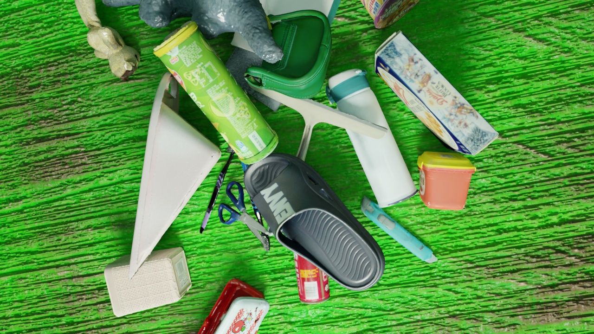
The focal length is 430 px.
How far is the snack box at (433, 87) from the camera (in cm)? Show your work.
Opposite edges: (381, 44), (481, 150)
True size parallel to the image plane ≈ 21.0 cm
Size in the image = sqrt((481 - 381)^2 + (150 - 44)^2) = 146 px
Distance from the camera = focal length * true size / size in the image = 430 * 21.0 / 146 = 61.8 cm
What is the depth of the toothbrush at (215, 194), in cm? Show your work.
Opposite edges: (231, 148), (201, 233)
True size parallel to the image plane ≈ 15.7 cm
Size in the image = sqrt((231 - 201)^2 + (233 - 148)^2) = 90 px
Distance from the camera = focal length * true size / size in the image = 430 * 15.7 / 90 = 75.0 cm
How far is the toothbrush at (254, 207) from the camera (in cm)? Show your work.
Opposite edges: (242, 162), (268, 251)
True size parallel to the image plane ≈ 16.1 cm
Size in the image = sqrt((268 - 242)^2 + (251 - 162)^2) = 93 px
Distance from the camera = focal length * true size / size in the image = 430 * 16.1 / 93 = 74.4 cm
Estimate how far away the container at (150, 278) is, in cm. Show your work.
Opposite edges: (107, 290), (188, 269)
True size parallel to the image plane ≈ 14.3 cm
Size in the image = sqrt((188 - 107)^2 + (290 - 269)^2) = 84 px
Distance from the camera = focal length * true size / size in the image = 430 * 14.3 / 84 = 73.2 cm
